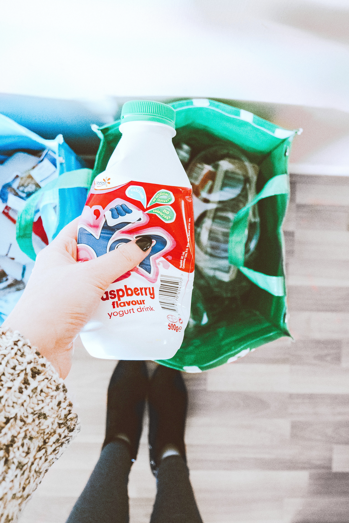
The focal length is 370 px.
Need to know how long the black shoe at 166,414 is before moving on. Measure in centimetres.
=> around 23.6 cm
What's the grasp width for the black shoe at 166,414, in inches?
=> around 3.1 in
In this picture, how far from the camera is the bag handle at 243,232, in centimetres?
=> around 47.2 cm
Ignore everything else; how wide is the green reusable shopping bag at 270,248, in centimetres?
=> around 36.9 cm
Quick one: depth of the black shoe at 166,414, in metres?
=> around 0.782 m
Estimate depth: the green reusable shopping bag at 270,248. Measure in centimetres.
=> around 56.9 cm
